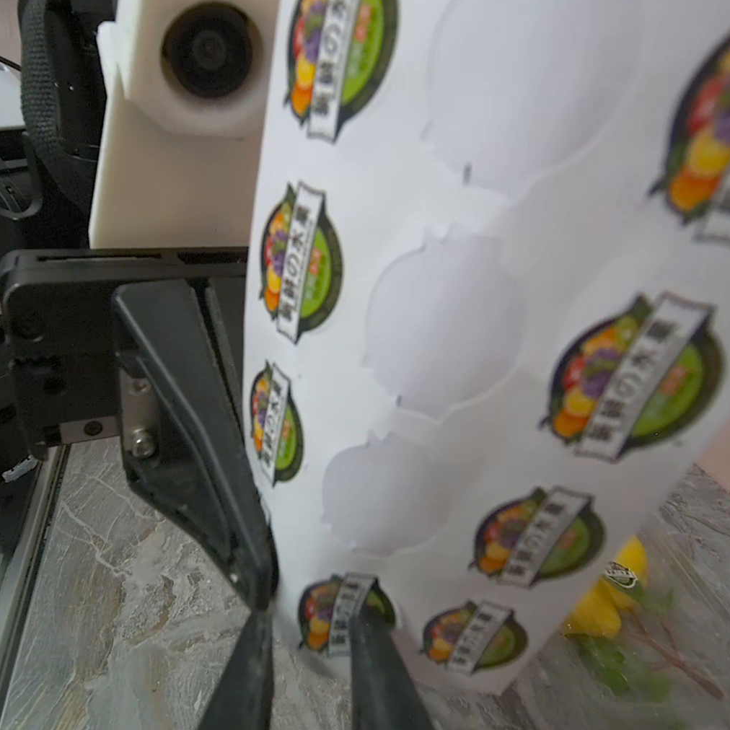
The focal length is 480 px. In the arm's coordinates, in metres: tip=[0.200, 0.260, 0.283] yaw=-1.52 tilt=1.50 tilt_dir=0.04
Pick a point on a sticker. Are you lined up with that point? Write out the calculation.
Sticker: at (342, 32)
Where the gripper would land if lowered vertically: (320, 637)
Gap right in the image ≈ -0.005 m (as if seen from straight overhead; perspective puts the point's pixel right of the landing spot)
Gap up in the image ≈ 0.015 m
Image right, in the arm's axes = (cos(yaw), sin(yaw)) = (cos(-1.52), sin(-1.52)) = (0.051, -0.999)
Image up, in the arm's axes = (-sin(yaw), cos(yaw)) = (0.999, 0.051)
Move = gap right × image right + gap up × image up = -0.005 × (0.051, -0.999) + 0.015 × (0.999, 0.051) = (0.015, 0.006) m
New position = tip + move = (0.200, 0.260) + (0.015, 0.006) = (0.215, 0.266) m
Length of the move = √(0.015² + 0.006²) = 0.016 m
Lined up (within 0.02 m)? 0.016 < 0.02, so yes
